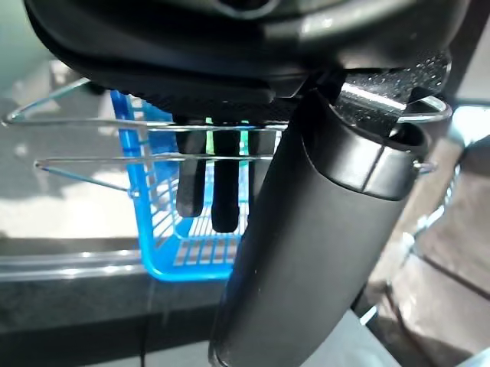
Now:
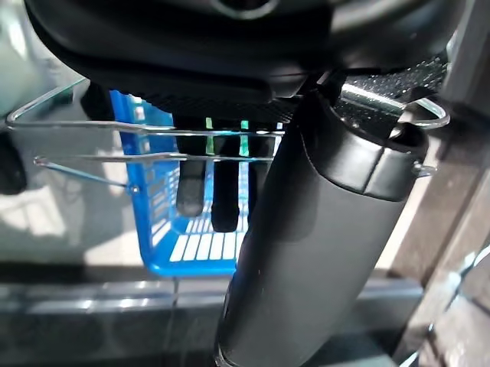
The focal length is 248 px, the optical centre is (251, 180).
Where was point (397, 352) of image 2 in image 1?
[359, 306]
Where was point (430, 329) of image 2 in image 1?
[388, 285]
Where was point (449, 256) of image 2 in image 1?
[403, 219]
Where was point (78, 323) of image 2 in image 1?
[61, 287]
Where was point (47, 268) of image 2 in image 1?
[25, 240]
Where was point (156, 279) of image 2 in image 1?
[135, 246]
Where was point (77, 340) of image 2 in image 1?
[61, 303]
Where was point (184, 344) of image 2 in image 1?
[164, 303]
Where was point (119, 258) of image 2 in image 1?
[97, 229]
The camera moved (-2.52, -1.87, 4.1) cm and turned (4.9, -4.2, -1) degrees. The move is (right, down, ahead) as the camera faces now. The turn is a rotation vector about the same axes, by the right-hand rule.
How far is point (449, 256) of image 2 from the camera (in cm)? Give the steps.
Same point in image 1: (403, 219)
Lens distortion: small
Without the rotation = (403, 219) rotated by (-4.9, 4.2, 1) degrees = (431, 247)
Parallax in x = 431 − 449 = -18 px
Pixels from centre = 431 − 251 = 180 px
Depth = (focal length × move right − pixels from centre × move ahead) ÷ parallax = (248 × (-2.52) − 180 × 4.1) ÷ (-18) = (-624.96 − 738) ÷ (-18) = -1362.96 ÷ (-18) = 75.7 cm
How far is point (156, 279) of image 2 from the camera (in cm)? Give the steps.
Same point in image 1: (135, 246)
Lens distortion: small
Without the rotation = (135, 246) rotated by (-4.9, 4.2, 1) degrees = (152, 265)
Parallax in y = 265 − 279 = -14 px
Pixels from centre = 265 − 180 = 85 px
Depth = (focal length × move down − pixels from centre × move ahead) ÷ parallax = (248 × (-1.87) − 85 × 4.1) ÷ (-14) = (-463.76 − 348.5) ÷ (-14) = -812.26 ÷ (-14) = 58.0 cm
